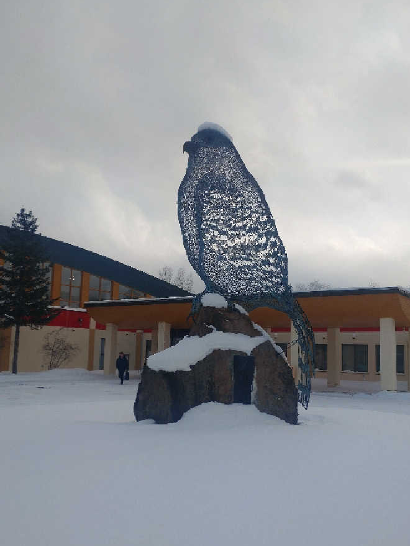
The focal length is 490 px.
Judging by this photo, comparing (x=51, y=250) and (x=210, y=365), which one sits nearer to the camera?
(x=210, y=365)

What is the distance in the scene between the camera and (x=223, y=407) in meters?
6.88

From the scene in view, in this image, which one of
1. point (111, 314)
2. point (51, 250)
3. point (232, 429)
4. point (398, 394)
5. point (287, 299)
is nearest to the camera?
point (232, 429)

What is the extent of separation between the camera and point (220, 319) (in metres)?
7.81

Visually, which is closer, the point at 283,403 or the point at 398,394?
the point at 283,403

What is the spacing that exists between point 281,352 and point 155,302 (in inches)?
607

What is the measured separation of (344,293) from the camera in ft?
57.9

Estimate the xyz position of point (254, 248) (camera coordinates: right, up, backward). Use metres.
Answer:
(0.78, 0.39, -7.73)

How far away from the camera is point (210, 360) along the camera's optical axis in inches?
281

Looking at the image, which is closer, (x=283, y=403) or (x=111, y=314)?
(x=283, y=403)

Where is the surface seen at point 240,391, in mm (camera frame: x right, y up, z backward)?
(562, -1902, -7749)

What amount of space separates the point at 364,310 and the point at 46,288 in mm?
16093

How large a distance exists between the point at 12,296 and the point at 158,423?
67.9 feet

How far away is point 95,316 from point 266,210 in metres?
18.6

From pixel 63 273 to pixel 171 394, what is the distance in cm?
2943

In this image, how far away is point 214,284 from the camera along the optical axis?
8.03 meters

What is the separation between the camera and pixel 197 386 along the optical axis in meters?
6.98

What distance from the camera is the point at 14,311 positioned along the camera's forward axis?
2497 cm

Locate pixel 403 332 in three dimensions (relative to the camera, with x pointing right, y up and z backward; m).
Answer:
(10.39, -3.10, -25.42)

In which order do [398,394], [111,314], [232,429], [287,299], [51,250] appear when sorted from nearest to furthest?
1. [232,429]
2. [287,299]
3. [398,394]
4. [111,314]
5. [51,250]

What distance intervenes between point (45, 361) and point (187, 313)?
38.9 ft

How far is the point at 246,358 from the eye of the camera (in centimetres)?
757

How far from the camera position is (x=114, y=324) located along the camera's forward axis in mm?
25741
